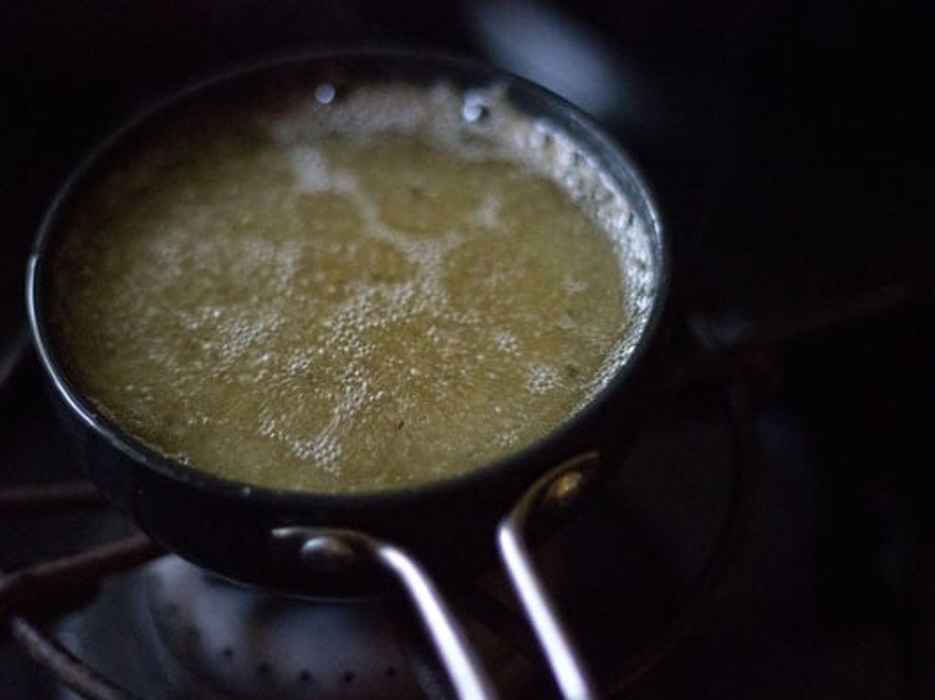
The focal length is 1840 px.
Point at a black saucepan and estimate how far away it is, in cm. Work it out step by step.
Position in the image: (403, 512)
Edges: (122, 506), (646, 189)
Size in pixels = √((646 - 122)² + (506 - 189)²) = 612 px
Physical size ≈ 13.5 cm
Depth = focal length · physical size / size in pixels = 1840 · 13.5 / 612 = 40.6 cm
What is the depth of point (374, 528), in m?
0.39
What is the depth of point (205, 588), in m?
0.49
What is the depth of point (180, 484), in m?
0.39
